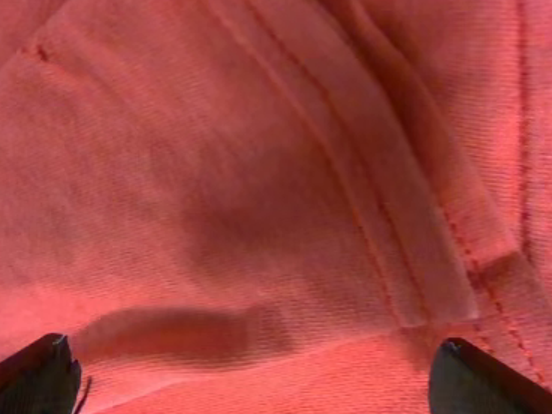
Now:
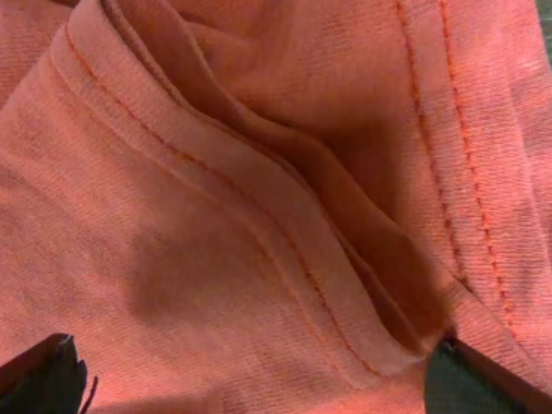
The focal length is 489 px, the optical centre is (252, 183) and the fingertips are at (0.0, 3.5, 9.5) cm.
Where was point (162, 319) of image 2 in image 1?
[214, 231]
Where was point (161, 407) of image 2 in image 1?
[197, 317]
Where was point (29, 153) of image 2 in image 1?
[105, 40]
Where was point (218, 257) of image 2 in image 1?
[287, 176]
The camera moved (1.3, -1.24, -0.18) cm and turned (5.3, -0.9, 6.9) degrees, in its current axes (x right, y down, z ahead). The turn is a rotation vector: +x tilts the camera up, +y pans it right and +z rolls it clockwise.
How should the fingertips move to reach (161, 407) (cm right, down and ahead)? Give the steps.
Match in image 1: (197, 317)
Lens distortion: small
Without the rotation = (197, 317) rotated by (-5.3, 0.9, -6.9) degrees = (223, 372)
Shift in x = 223 − 161 = 62 px
Pixels from centre = 223 − 252 = -29 px
Depth = (focal length × move right − pixels from centre × move ahead) / shift = (489 × 1.3 − (-29) × (-0.18)) / 62 = (635.7 − 5.22) / 62 = 630.48 / 62 = 10.2 cm
Right of the camera = (x − centre x) × depth / focal length = (161 − 252) × 10.2 / 489 = -1.9 cm
Down from the camera = (y − centre y) × depth / focal length = (407 − 183) × 10.2 / 489 = 4.7 cm
From the fingertips = (right, down, depth) − fingertips = (-1.9, 4.7, 10.2) − (0.0, 3.5, 9.5) = (-1.9, 1.2, 0.7) cm
Would the fingertips close on that exact spot? maybe
